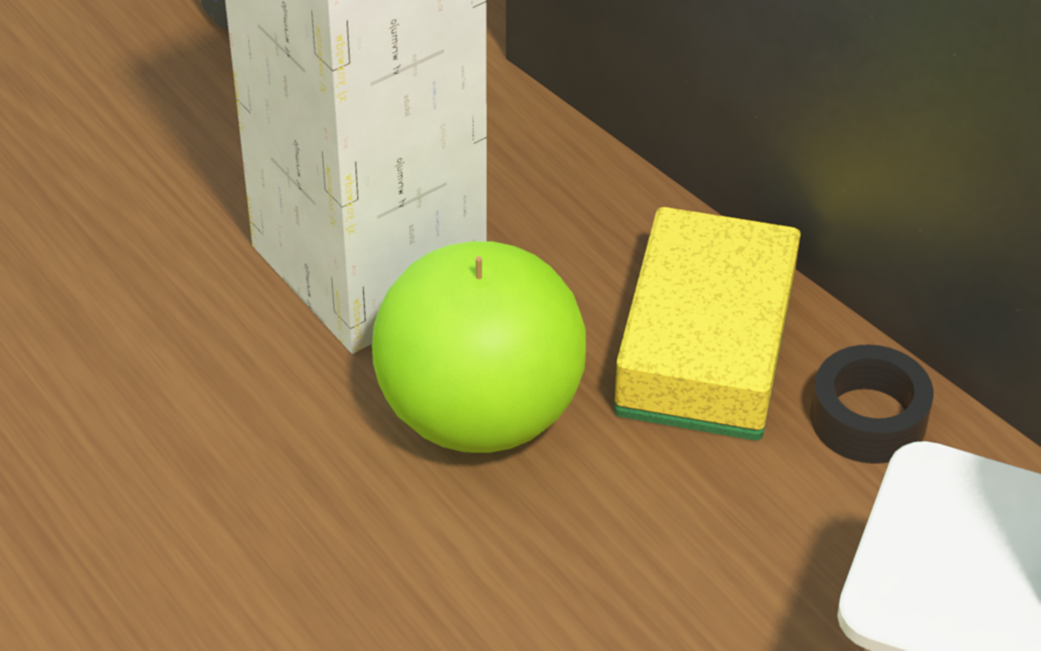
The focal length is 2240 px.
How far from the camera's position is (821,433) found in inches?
35.40

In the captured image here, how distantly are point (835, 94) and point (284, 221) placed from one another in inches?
9.11

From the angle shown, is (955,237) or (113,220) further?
(113,220)

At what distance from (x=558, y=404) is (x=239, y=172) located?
22.3 centimetres

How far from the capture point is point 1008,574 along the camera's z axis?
0.746m

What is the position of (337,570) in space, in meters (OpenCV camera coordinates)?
(-0.070, 0.094, 0.856)

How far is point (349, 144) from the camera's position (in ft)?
2.788

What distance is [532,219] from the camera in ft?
3.243

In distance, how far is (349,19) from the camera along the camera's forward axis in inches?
31.82

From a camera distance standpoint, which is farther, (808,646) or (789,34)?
(789,34)

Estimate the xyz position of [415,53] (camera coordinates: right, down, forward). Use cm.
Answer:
(-3.9, -10.2, 84.1)

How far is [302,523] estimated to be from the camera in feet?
2.858

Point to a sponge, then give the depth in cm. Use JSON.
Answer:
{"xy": [707, 324], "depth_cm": 90.1}

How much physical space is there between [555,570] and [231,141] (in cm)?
28.2

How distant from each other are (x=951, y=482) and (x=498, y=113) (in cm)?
34.2

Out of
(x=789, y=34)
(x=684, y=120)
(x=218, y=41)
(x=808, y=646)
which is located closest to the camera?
(x=808, y=646)

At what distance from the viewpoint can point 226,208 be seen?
0.991 meters

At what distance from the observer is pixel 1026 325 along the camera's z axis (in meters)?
0.870
